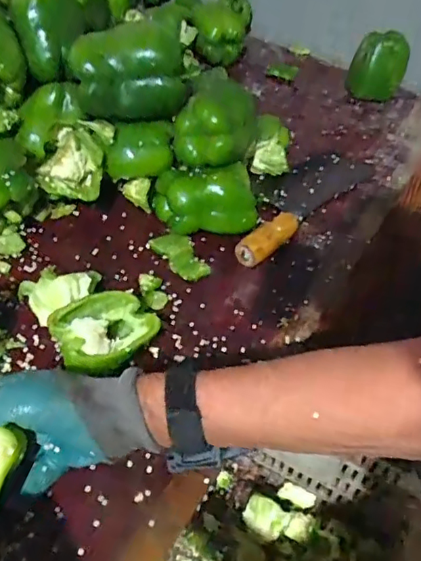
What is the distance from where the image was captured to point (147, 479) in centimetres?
42.3

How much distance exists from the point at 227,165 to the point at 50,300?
0.231 metres

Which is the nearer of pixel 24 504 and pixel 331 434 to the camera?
pixel 331 434

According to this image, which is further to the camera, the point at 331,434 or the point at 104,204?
the point at 104,204

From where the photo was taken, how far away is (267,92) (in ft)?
2.685

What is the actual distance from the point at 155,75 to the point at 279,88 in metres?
0.341

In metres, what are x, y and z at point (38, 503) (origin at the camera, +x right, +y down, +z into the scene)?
(-0.128, 0.166, 0.401)

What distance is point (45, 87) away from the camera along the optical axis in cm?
57.1

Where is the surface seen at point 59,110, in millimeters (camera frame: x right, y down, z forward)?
(-161, -182, 569)

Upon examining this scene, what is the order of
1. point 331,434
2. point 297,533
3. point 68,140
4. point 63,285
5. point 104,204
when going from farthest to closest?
point 297,533
point 104,204
point 68,140
point 63,285
point 331,434

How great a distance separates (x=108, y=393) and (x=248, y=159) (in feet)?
1.265

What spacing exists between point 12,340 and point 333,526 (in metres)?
0.473

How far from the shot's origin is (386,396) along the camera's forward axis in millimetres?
314

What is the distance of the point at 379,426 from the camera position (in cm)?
31.9

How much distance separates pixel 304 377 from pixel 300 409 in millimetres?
19

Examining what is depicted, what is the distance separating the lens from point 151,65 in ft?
1.697

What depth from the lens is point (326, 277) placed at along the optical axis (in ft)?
1.876

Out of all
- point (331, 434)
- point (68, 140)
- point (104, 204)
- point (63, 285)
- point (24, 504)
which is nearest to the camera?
point (331, 434)

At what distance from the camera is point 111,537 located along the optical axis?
395 mm

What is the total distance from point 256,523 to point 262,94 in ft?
2.018

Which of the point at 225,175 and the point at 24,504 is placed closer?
the point at 24,504

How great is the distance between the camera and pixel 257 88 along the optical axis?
2.692 ft

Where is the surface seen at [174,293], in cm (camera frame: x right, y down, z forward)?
(-3.6, 1.3, 54.5)
